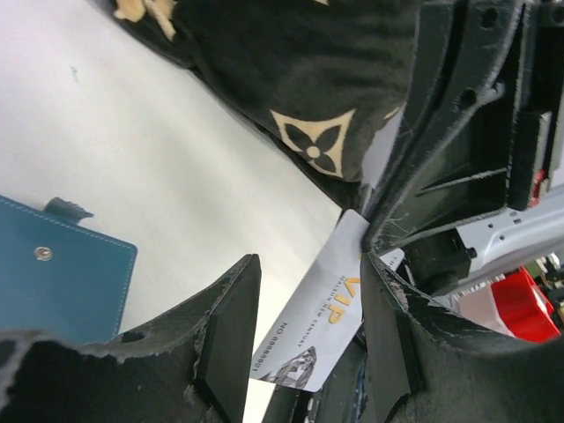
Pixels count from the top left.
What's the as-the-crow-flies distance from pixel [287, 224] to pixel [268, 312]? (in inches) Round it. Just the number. 5
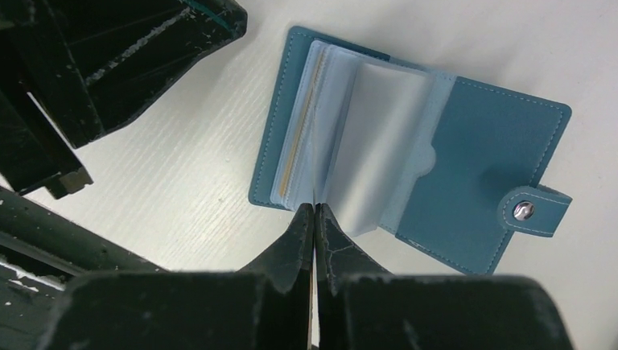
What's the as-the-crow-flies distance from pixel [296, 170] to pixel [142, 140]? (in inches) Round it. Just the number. 3
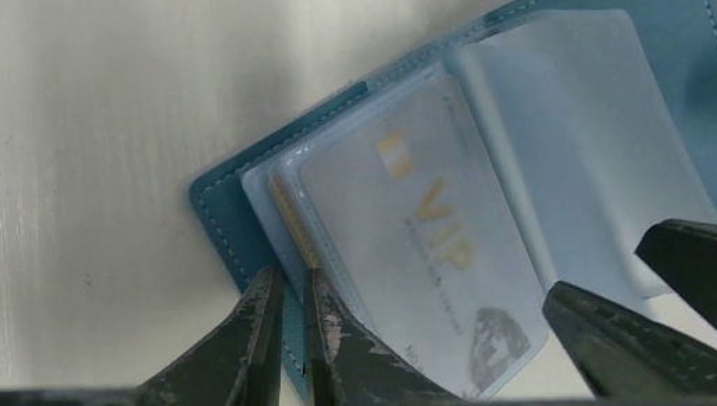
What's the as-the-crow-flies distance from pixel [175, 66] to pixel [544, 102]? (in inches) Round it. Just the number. 4
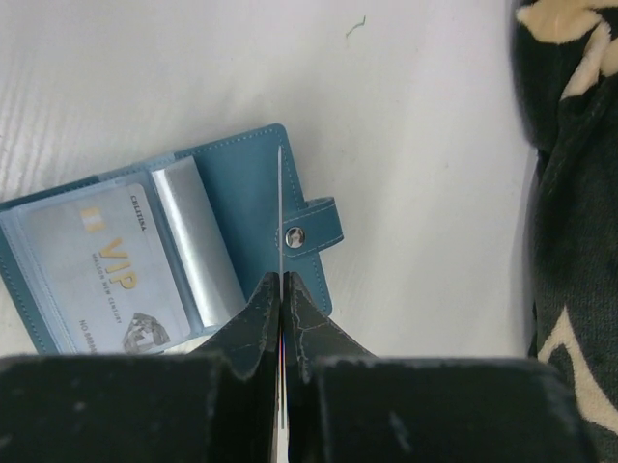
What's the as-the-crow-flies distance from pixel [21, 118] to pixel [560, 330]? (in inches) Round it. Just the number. 13
